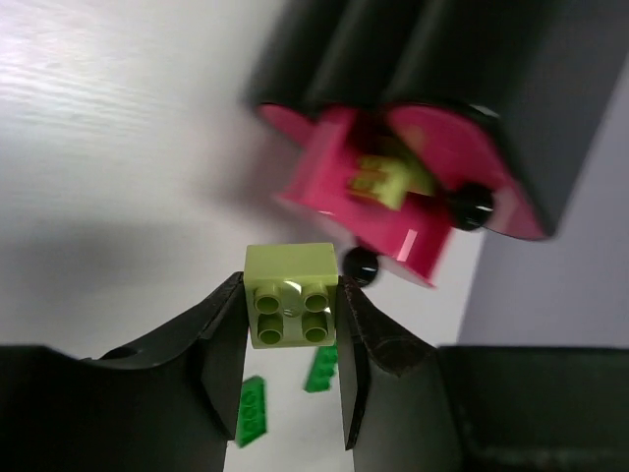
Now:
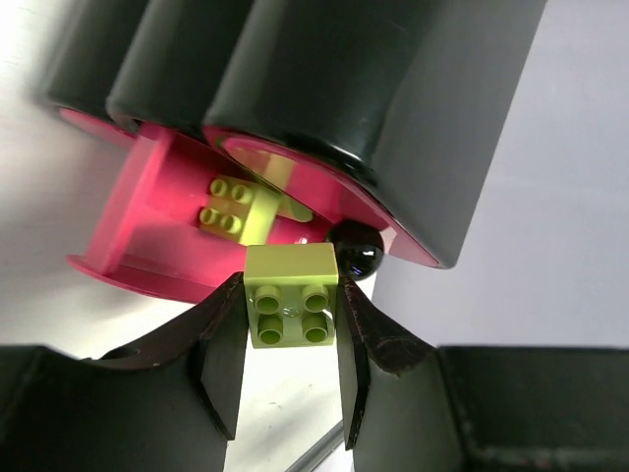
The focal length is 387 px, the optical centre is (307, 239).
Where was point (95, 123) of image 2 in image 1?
[287, 115]
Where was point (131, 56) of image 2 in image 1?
[329, 64]
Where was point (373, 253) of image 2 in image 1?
[488, 211]
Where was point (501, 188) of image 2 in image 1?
[609, 203]
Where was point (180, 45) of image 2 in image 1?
[365, 55]
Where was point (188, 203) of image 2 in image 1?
[343, 173]
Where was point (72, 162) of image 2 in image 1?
[256, 146]
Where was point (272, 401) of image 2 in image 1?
hidden
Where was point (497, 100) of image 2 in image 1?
[600, 97]
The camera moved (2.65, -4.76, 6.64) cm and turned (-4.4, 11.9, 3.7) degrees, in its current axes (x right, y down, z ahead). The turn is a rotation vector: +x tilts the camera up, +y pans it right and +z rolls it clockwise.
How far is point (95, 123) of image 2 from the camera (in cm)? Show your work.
Match in image 1: (287, 115)
Lens distortion: small
With the camera's turn undone = (287, 115) rotated by (4.4, -11.9, -3.7) degrees = (193, 80)
Parallax in x = 193 - 95 = 98 px
Pixels from centre = 193 - 307 = -114 px
Depth = (focal length · move right - pixels from centre · move ahead) / parallax = (387 · 2.65 - (-114) · 6.64) / 98 = (1025.55 - (-756.96)) / 98 = 1782.51 / 98 = 18.2 cm
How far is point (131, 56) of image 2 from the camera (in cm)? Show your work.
Match in image 1: (329, 64)
Lens distortion: small
With the camera's turn undone = (329, 64) rotated by (4.4, -11.9, -3.7) degrees = (234, 26)
Parallax in x = 234 - 131 = 103 px
Pixels from centre = 234 - 307 = -73 px
Depth = (focal length · move right - pixels from centre · move ahead) / parallax = (387 · 2.65 - (-73) · 6.64) / 103 = (1025.55 - (-484.72)) / 103 = 1510.27 / 103 = 14.7 cm
